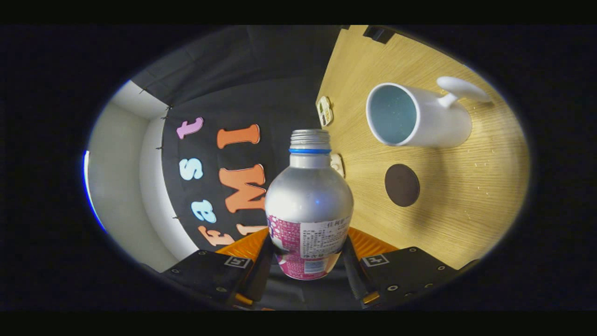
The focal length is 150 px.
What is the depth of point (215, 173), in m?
0.806
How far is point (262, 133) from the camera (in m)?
0.796
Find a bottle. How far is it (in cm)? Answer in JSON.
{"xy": [308, 205], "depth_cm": 8.3}
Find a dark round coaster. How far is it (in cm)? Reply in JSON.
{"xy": [402, 185], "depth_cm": 19.8}
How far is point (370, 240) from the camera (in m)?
0.098
